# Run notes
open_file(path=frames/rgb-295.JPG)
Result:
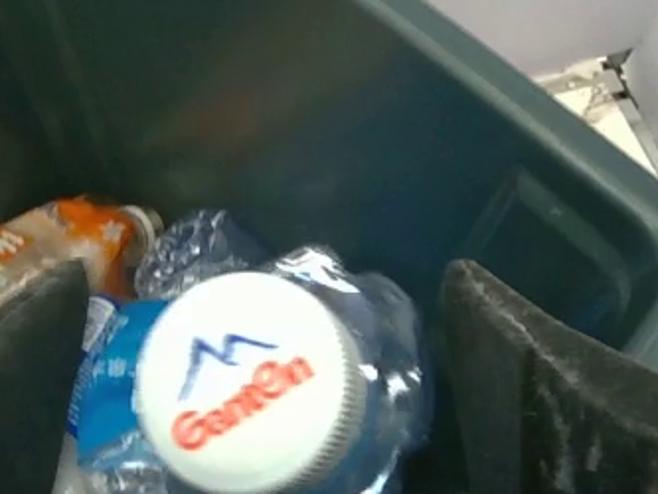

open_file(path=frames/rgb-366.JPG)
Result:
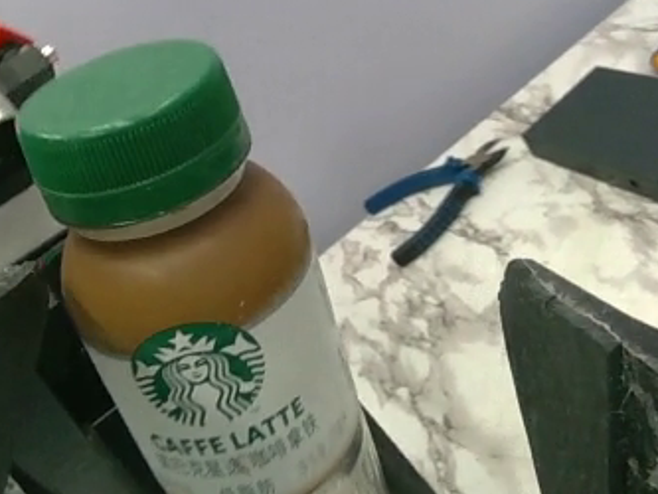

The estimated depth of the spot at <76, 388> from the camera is 24.2 cm.
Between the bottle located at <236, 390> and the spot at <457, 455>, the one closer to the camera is the bottle located at <236, 390>.
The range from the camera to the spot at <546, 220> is 64.2 cm.
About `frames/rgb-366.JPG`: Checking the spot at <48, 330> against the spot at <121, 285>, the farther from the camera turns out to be the spot at <48, 330>.
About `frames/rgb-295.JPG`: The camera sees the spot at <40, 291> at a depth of 12.7 cm.
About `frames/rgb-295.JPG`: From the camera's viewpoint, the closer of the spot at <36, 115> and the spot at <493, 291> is the spot at <493, 291>.
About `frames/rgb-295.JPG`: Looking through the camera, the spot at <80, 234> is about 36.9 cm away.
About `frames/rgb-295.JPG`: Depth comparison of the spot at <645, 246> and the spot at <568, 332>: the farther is the spot at <645, 246>.
